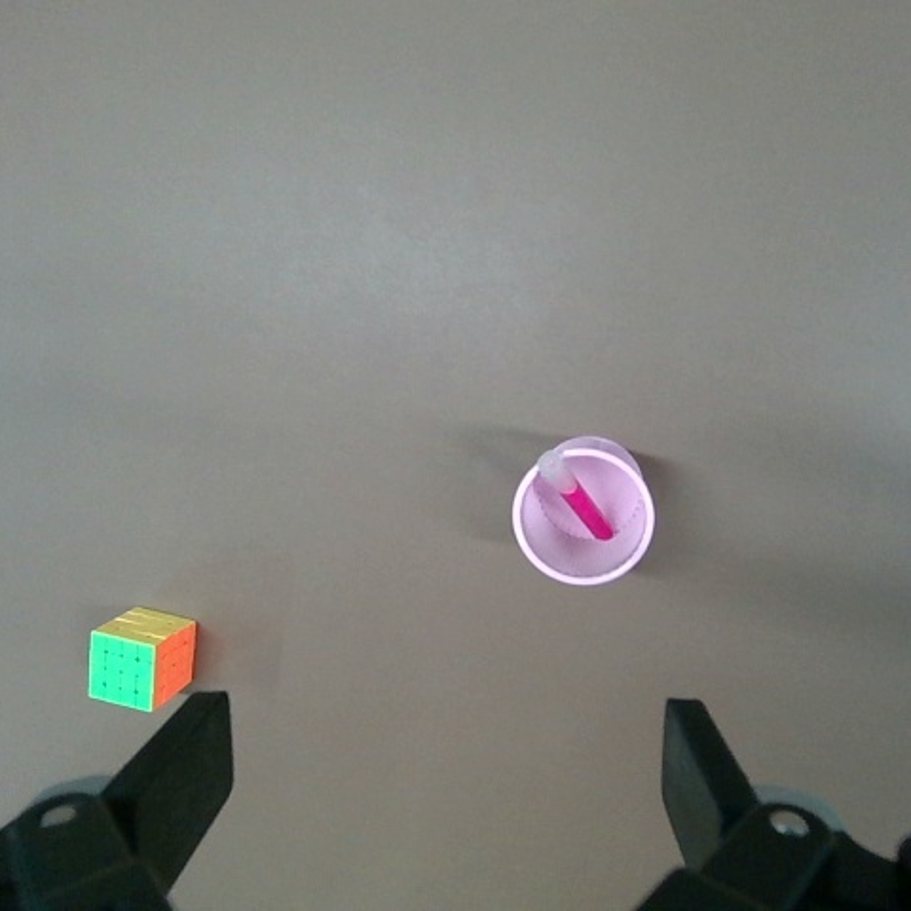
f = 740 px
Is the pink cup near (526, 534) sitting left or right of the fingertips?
right
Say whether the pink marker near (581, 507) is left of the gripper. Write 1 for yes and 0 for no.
0
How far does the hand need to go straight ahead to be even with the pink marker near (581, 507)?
about 34.0 cm
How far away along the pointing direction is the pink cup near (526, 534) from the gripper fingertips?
about 33.0 cm
